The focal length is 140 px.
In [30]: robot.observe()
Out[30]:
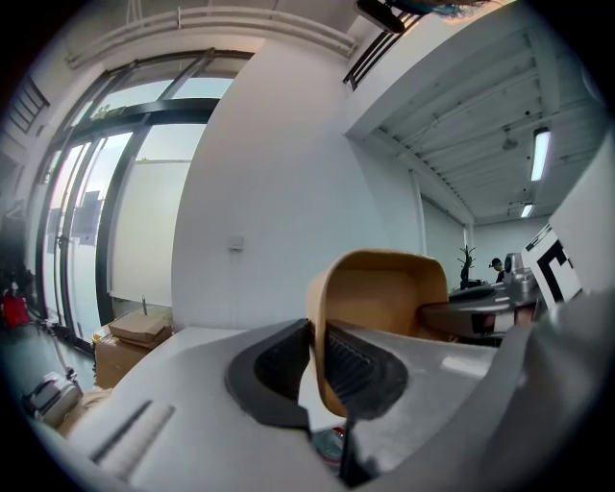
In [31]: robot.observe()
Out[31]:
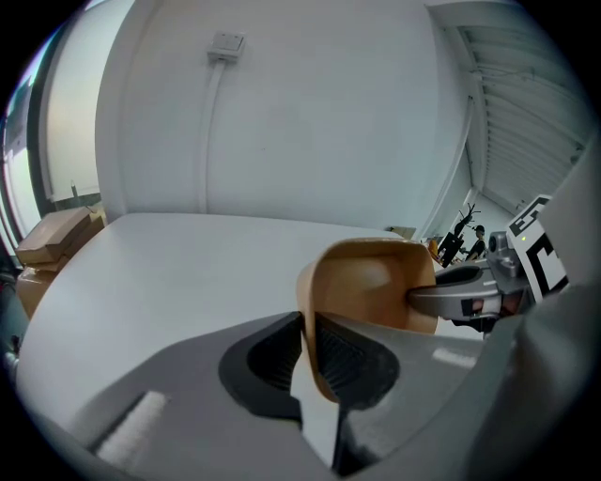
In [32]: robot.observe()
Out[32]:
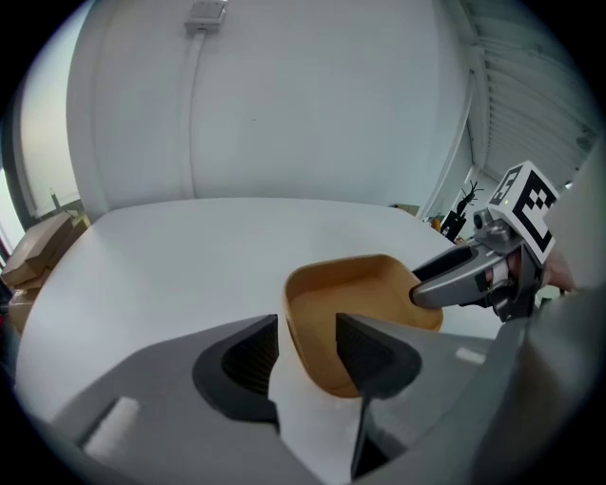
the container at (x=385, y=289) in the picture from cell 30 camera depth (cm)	14.7
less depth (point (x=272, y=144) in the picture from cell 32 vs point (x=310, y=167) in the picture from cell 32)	point (x=272, y=144) in the picture from cell 32
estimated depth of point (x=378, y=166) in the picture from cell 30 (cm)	130.1
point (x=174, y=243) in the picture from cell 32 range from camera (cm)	19.0
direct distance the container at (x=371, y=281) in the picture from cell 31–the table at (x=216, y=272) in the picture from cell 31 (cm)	24.0
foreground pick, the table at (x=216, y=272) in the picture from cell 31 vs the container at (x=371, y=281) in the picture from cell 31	container
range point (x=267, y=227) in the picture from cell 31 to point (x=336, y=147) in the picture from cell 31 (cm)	38.3
